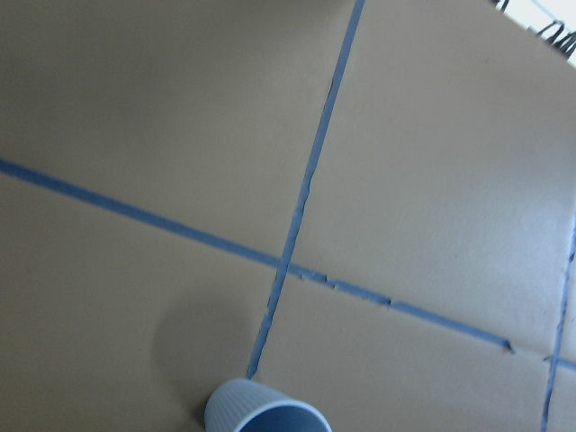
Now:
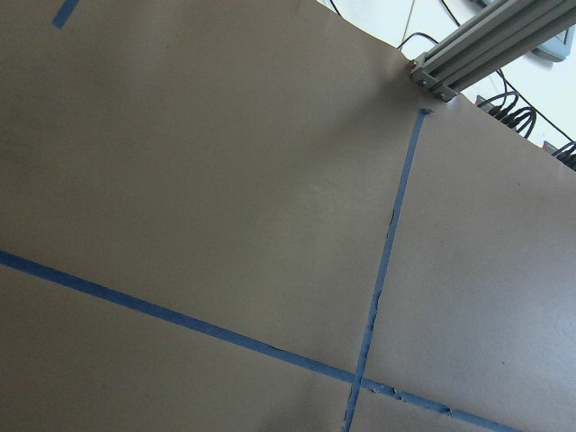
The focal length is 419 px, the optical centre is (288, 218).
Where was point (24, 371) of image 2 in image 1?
out of view
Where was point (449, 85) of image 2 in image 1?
out of view
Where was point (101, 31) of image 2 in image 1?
out of view
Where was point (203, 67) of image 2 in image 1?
out of view
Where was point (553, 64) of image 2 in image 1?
out of view
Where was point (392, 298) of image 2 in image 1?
[328, 179]
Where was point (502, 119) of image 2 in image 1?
out of view
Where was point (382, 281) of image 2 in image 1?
[316, 159]
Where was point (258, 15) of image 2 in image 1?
out of view
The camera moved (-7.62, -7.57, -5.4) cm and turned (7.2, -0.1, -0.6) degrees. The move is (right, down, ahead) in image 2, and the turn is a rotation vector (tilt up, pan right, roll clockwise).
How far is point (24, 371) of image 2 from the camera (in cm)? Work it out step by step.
In image 1: out of view, so can't triangulate
Estimated depth ≈ 32.1 cm
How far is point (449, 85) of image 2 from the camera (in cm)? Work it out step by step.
In image 1: out of view, so can't triangulate
Estimated depth ≈ 53.3 cm
